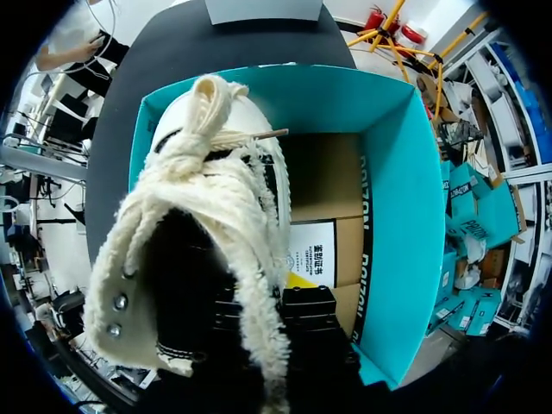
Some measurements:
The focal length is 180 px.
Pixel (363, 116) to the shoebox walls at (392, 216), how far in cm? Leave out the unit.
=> 13.8
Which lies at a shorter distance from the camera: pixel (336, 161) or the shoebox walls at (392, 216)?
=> shoebox walls at (392, 216)
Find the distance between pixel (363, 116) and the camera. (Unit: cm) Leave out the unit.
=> 20.3
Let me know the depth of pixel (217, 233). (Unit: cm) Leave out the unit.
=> 6.1
